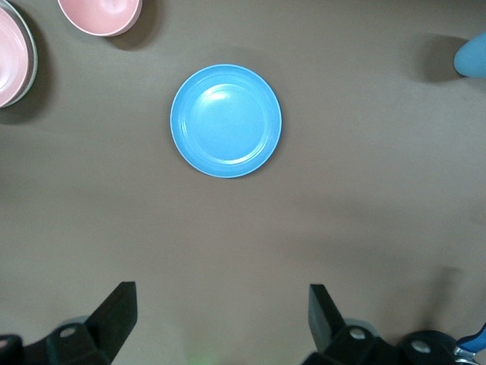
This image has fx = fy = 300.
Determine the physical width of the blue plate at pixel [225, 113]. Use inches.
~8 inches

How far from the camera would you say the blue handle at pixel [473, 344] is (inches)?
~21 inches

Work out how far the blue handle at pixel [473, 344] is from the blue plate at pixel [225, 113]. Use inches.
~25 inches

